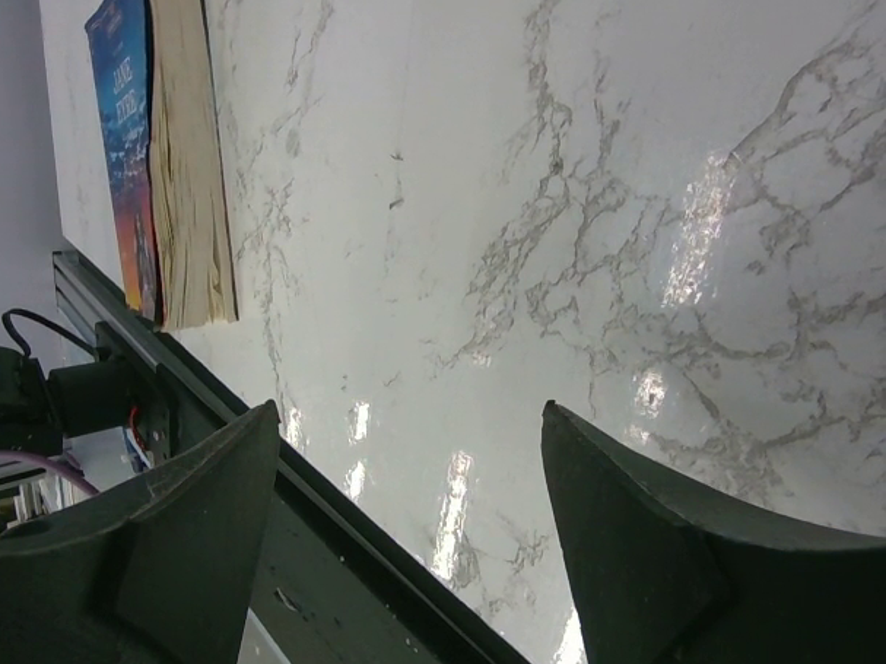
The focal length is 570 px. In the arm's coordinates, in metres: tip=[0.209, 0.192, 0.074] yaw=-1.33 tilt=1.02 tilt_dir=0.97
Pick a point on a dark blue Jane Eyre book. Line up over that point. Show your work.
Dark blue Jane Eyre book: pixel (172, 149)
Going straight down, the gripper lands at: (550, 378)
Gap right in the picture ≈ -0.236 m
Gap up in the picture ≈ 0.098 m
Picture right, in the arm's axes = (cos(yaw), sin(yaw)) = (cos(-1.33), sin(-1.33)) = (0.238, -0.971)
Picture up, in the arm's axes = (-sin(yaw), cos(yaw)) = (0.971, 0.238)
Move = gap right · picture right + gap up · picture up = -0.236 · (0.238, -0.971) + 0.098 · (0.971, 0.238) = (0.039, 0.252) m
New position = tip + move = (0.209, 0.192) + (0.039, 0.252) = (0.248, 0.444) m
Length of the move = √(0.039² + 0.252²) = 0.255 m
Already lined up (within 0.02 m)? 0.255 ≥ 0.02, so no
